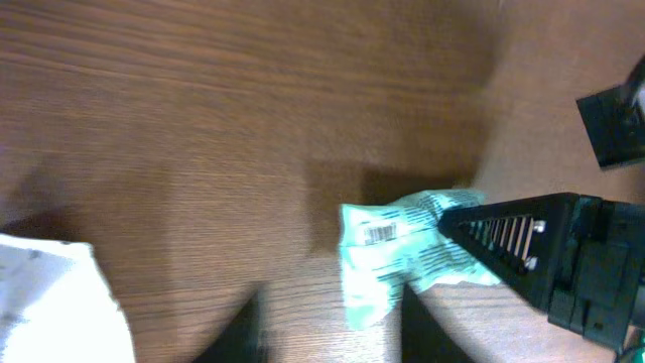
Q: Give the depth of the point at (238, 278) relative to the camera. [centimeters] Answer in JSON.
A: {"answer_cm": 23.3}
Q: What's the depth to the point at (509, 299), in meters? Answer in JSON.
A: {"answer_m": 0.306}
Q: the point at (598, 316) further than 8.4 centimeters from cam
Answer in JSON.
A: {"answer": true}
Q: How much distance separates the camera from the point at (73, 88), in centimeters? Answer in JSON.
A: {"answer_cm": 18.2}
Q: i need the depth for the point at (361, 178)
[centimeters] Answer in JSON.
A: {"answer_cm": 24.0}
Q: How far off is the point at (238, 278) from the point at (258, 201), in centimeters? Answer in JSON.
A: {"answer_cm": 5.9}
